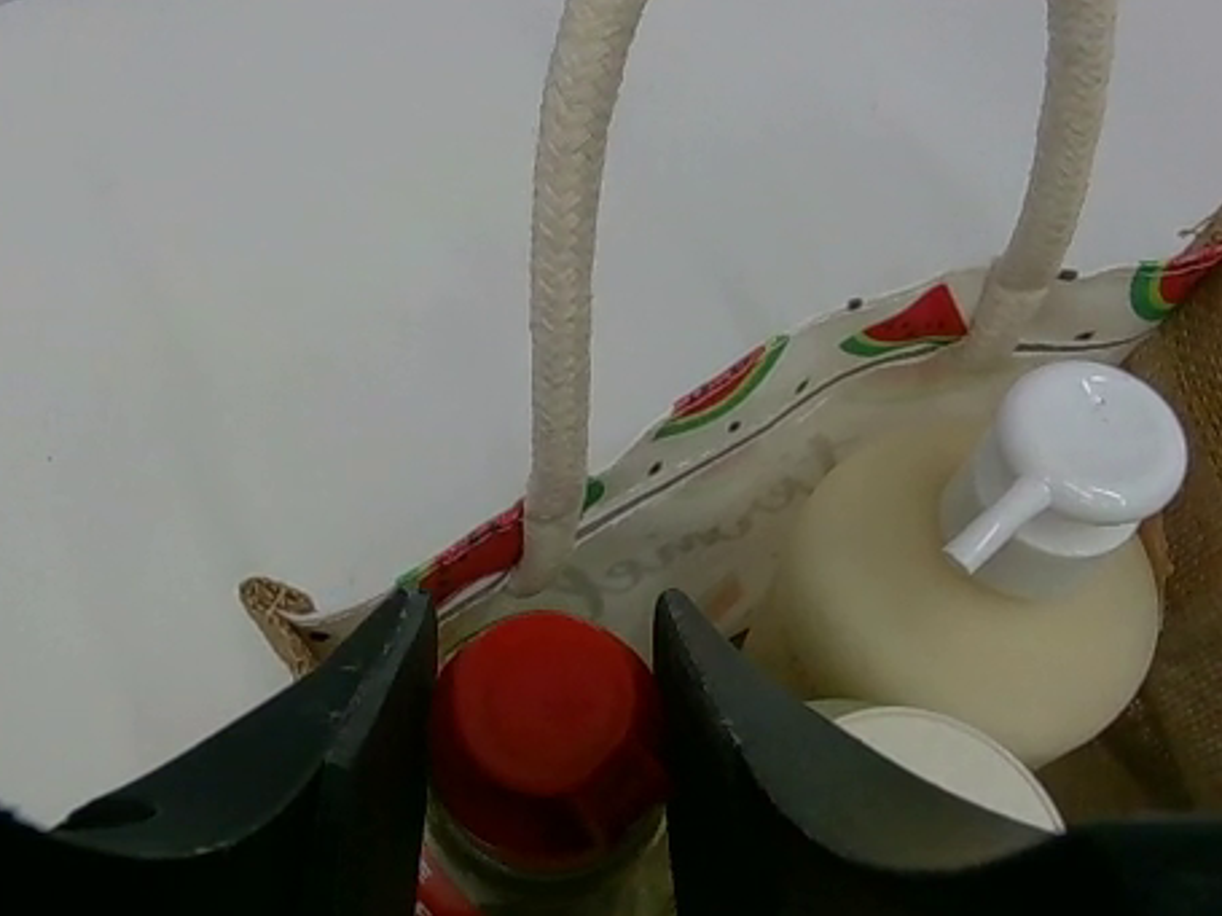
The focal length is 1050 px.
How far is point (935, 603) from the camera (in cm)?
20.3
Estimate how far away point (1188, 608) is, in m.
0.23
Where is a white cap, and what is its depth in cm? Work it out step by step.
Pixel: (1083, 455)
Opposite edges: (995, 587), (1134, 379)
Span in the image = √((1134 - 995)² + (587 - 379)²) = 250 px
True span ≈ 4.3 cm
Depth = focal length · true span / span in the image = 1050 · 4.3 / 250 = 18.1 cm
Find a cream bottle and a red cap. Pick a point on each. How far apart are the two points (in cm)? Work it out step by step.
Cream bottle: pixel (981, 514), depth ≈ 17.0 cm
Red cap: pixel (546, 721), depth ≈ 12.0 cm
Difference across the image ≈ 7.5 cm
Depth difference = 17.0 - 12.0 = 5.0 cm
Distance = √(difference across the image² + depth difference²) = √(7.5² + 5.0²) = 9.0 cm
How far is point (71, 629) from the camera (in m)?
0.34
